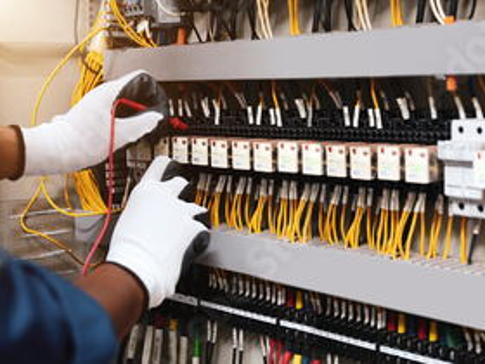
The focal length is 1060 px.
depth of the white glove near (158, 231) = 1.23 metres
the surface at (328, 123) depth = 1.33 metres
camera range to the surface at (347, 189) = 1.33 metres
